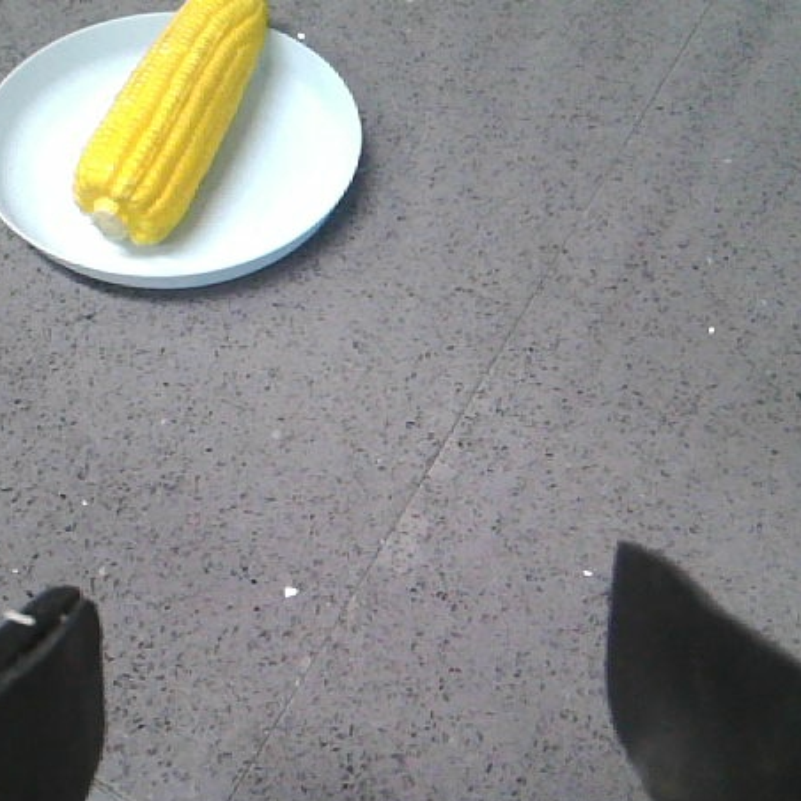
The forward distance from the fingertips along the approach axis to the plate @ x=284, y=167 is 35.3 centimetres.
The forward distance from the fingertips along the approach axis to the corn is 28.9 centimetres.
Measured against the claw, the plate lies left.
